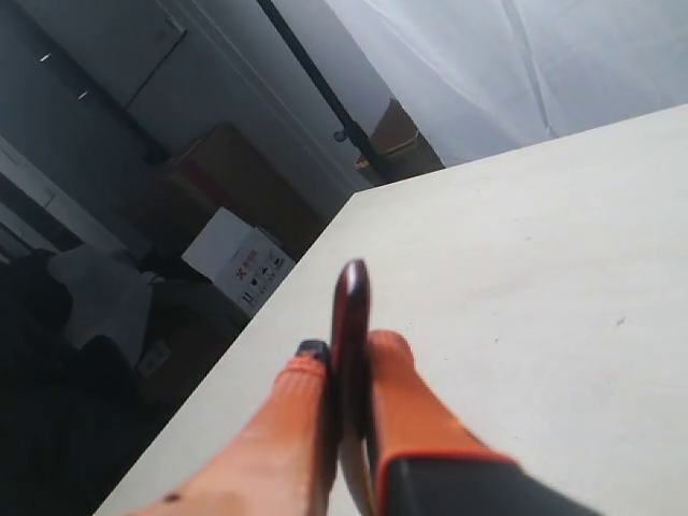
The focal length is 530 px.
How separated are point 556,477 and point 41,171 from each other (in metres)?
2.89

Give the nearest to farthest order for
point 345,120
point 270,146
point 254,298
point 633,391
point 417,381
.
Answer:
point 417,381 < point 633,391 < point 345,120 < point 254,298 < point 270,146

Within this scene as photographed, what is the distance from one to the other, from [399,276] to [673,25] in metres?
0.38

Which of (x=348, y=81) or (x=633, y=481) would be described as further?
(x=348, y=81)

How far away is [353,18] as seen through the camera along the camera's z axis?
0.74 meters

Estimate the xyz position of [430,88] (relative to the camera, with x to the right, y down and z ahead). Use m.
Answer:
(0.123, -0.208, 0.746)

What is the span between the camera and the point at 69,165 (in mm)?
2524

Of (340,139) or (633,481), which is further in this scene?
(340,139)

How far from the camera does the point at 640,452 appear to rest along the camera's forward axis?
0.26 metres

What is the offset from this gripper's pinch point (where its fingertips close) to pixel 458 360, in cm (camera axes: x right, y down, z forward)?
(8.4, 5.8, 27.1)

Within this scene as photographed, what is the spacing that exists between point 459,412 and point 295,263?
1.30 metres

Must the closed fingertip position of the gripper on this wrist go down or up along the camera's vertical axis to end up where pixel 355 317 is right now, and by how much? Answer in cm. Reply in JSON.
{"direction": "up", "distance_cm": 1.9}

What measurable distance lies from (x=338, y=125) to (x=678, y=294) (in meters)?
1.18

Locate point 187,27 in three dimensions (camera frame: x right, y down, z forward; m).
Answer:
(-0.433, -0.583, 1.489)

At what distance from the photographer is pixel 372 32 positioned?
0.74 meters

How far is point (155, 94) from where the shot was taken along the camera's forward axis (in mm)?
1864

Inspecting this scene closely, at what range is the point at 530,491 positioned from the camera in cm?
6.2

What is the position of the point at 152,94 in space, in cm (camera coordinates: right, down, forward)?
(-67.2, -50.2, 187.9)

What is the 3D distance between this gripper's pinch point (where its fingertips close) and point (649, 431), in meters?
0.21

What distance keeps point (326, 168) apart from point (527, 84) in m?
0.98

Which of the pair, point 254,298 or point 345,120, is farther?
point 254,298

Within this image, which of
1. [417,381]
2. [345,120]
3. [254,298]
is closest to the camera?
[417,381]

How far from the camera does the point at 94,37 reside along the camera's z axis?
71.59 inches

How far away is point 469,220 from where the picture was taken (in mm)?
535

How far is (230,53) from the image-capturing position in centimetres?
146.4

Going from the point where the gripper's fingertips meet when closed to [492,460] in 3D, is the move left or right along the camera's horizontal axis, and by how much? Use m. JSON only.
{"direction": "right", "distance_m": 0.018}

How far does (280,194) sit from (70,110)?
1.10 metres
